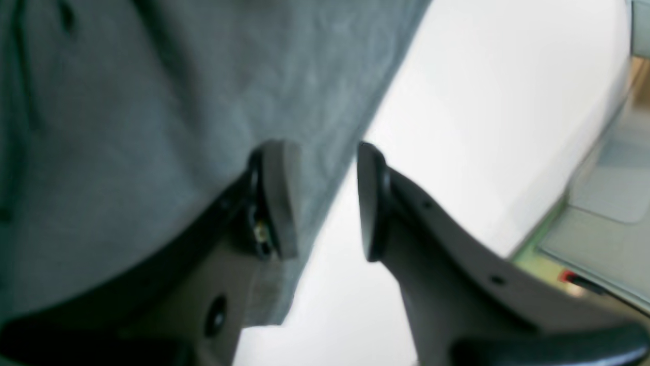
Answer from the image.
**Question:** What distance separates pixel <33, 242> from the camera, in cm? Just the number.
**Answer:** 10.4

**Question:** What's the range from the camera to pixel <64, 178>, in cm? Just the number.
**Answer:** 10.3

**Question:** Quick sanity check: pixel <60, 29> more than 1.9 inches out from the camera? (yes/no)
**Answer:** yes

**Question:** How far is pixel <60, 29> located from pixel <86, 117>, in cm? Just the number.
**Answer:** 2.7

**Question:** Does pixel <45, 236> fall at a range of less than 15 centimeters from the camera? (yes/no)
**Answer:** yes

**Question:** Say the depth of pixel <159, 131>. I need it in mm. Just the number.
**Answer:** 114

